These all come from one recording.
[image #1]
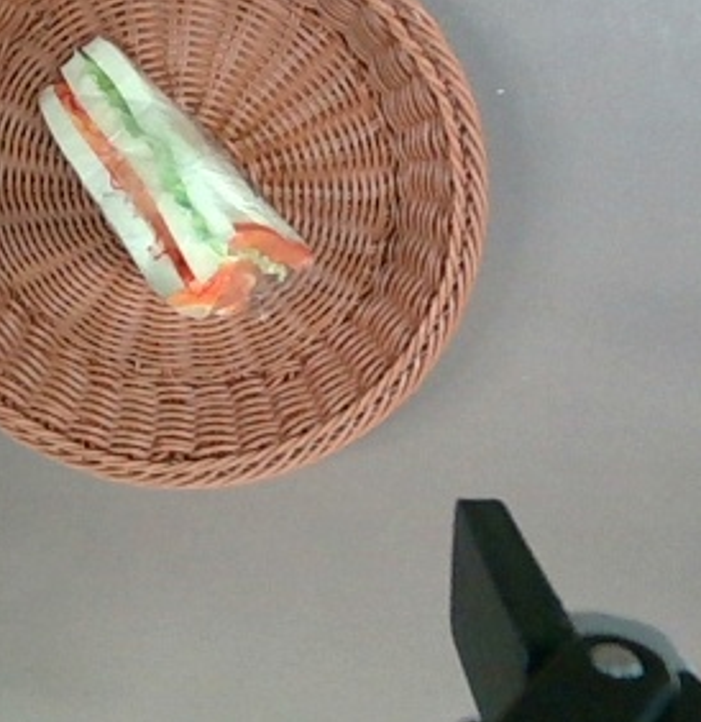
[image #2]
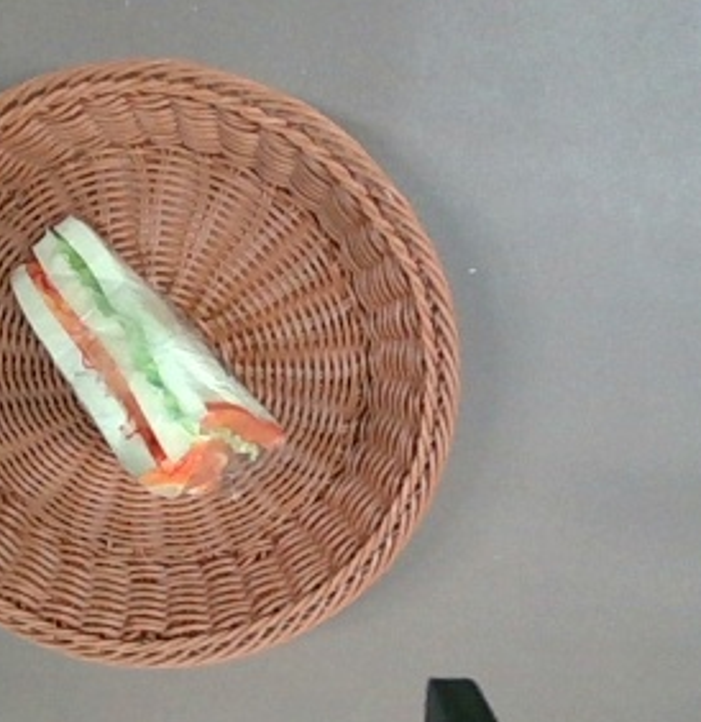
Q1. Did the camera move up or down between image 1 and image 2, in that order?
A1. Up

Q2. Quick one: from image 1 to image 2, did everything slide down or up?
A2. Down

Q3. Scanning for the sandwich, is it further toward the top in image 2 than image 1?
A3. No

